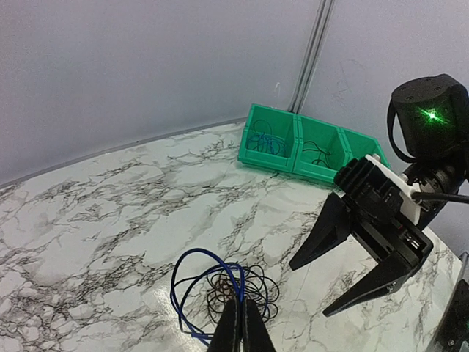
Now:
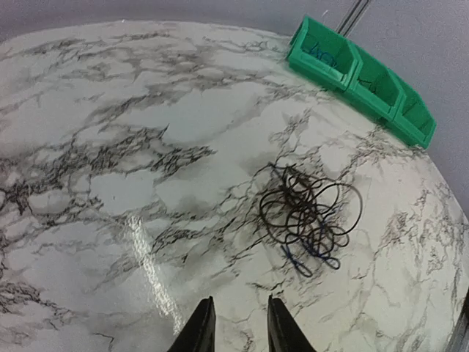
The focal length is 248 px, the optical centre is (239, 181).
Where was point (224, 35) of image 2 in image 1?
[185, 147]
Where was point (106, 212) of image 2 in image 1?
[115, 315]
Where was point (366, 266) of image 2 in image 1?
[301, 328]
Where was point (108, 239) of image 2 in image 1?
[118, 330]
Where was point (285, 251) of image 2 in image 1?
hidden
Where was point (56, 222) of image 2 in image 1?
[87, 323]
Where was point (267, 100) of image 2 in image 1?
[219, 208]
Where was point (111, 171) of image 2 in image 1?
[114, 289]
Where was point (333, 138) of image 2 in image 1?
[277, 225]
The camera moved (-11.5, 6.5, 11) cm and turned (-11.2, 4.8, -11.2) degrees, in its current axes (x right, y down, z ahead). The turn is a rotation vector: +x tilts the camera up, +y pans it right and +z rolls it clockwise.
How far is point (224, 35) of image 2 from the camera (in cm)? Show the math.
Same point in image 1: (185, 147)
Lens distortion: too large to triangulate
Depth by eye: about 41.7 cm
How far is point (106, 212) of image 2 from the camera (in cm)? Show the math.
Same point in image 1: (115, 315)
Lens distortion: too large to triangulate
Depth by eye: about 17.8 cm
